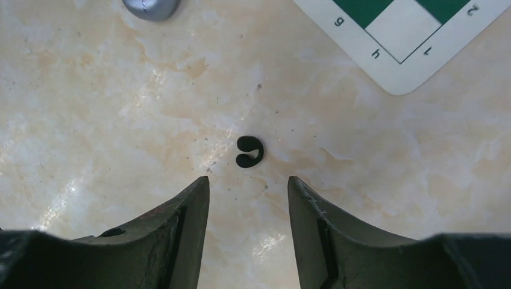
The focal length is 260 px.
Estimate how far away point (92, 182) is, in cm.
25.5
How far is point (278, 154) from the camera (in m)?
0.217
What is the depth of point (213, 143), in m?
0.227
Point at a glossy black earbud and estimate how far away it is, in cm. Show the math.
Pixel: (249, 144)
Edges: (249, 136), (249, 167)
Apparent span = 167 − 136 = 31 px
True span ≈ 2.5 cm
Depth = focal length × true span / apparent span = 260 × 2.5 / 31 = 21.0 cm
